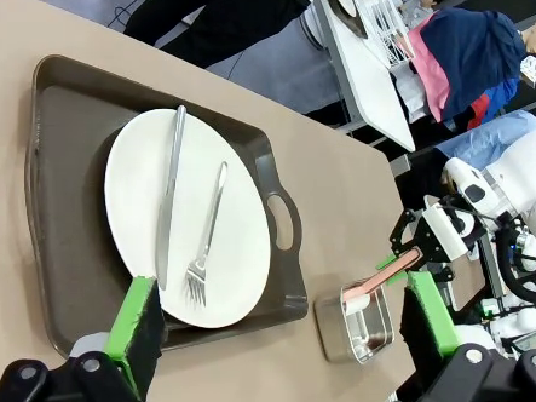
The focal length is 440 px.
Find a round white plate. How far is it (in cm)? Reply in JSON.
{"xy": [147, 195], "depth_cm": 44.4}
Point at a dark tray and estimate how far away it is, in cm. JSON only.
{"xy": [62, 218], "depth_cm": 36.2}
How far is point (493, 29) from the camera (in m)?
1.821
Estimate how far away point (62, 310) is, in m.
0.329
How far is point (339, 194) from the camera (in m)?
0.894
